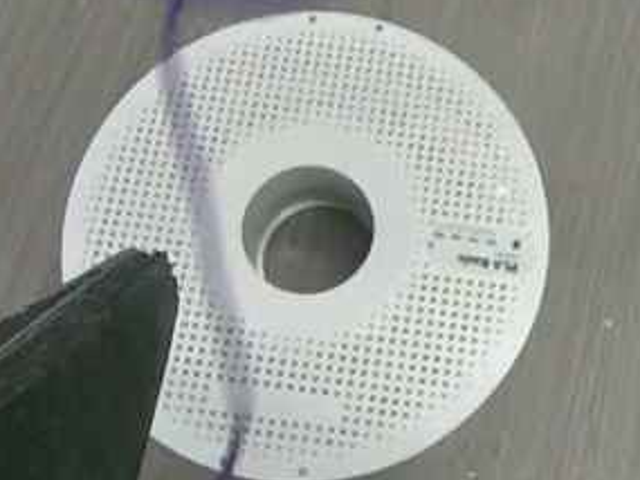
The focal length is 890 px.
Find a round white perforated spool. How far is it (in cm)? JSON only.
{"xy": [320, 106], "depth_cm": 38.0}
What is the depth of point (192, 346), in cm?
34.5
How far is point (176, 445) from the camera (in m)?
0.333
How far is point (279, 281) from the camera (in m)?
0.421
